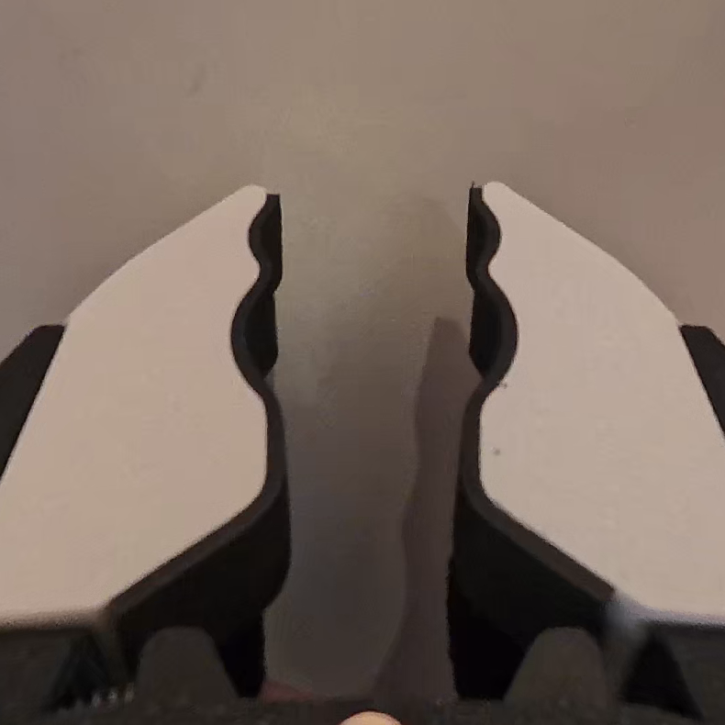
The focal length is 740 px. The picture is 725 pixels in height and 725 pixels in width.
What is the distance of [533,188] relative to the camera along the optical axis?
0.585 feet

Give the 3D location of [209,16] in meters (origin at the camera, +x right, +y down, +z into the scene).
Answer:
(-0.039, -0.089, 0.177)

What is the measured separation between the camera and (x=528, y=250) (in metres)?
0.105

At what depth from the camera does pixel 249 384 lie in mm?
86

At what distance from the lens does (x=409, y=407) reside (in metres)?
0.163

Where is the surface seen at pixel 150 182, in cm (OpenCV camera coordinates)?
(-4.9, -4.3, 16.6)

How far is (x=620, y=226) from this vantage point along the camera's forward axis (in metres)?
0.179

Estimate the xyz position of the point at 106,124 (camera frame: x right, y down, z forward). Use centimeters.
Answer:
(-6.0, -5.7, 16.7)

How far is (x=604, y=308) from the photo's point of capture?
0.313ft

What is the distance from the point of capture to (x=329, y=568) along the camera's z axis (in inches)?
6.07

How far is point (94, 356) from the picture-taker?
0.090 metres

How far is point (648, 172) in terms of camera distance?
0.602 feet
